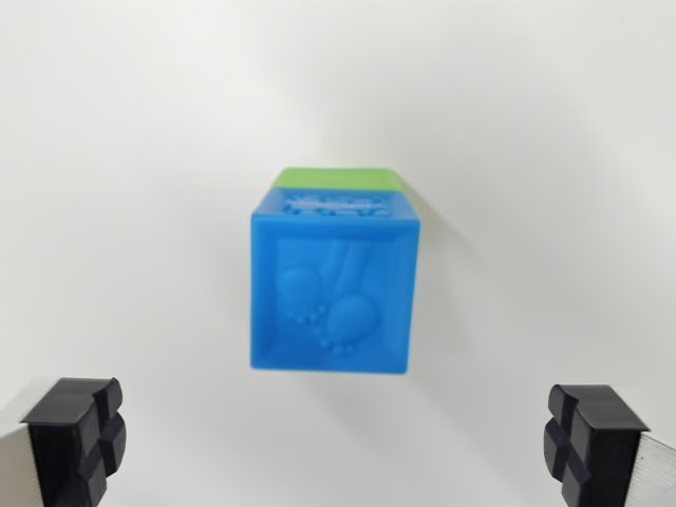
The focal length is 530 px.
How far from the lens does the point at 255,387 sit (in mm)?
297

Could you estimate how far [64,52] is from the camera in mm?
249

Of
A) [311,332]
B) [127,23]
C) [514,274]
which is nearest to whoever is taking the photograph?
[311,332]

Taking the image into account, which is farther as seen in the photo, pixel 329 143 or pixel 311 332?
pixel 329 143

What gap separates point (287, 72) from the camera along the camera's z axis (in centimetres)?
25.2

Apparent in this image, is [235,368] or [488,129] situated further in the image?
[235,368]

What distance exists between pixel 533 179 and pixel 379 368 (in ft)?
0.462

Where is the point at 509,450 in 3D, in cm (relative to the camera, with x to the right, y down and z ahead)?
(9.4, 11.2, 31.0)

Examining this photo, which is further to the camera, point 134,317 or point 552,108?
point 134,317

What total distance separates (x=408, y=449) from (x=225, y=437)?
105mm

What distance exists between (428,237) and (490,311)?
54 mm

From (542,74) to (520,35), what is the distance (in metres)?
0.021

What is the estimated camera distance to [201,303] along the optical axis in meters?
0.283

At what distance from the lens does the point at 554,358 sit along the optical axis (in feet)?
0.963

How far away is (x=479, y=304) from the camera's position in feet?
0.933

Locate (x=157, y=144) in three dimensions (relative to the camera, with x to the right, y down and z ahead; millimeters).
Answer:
(-91, -54, 260)

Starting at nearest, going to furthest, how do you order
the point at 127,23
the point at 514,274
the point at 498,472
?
1. the point at 127,23
2. the point at 514,274
3. the point at 498,472

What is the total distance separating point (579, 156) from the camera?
26.3 cm

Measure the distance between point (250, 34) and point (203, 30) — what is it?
2.2 cm

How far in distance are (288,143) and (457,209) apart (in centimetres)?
9.0

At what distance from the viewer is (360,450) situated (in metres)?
0.309

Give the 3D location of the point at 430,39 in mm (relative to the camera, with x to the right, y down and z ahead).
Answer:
(39, -99, 248)

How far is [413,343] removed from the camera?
29.0 cm
